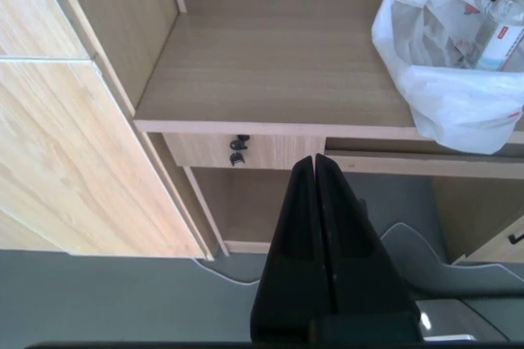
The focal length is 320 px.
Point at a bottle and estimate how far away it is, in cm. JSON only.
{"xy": [509, 19], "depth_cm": 38.3}
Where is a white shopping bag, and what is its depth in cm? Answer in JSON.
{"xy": [467, 102], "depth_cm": 41.7}
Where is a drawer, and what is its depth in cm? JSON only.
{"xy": [201, 150], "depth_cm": 56.0}
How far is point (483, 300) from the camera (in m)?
0.97
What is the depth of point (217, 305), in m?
0.99
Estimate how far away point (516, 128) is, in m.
0.47
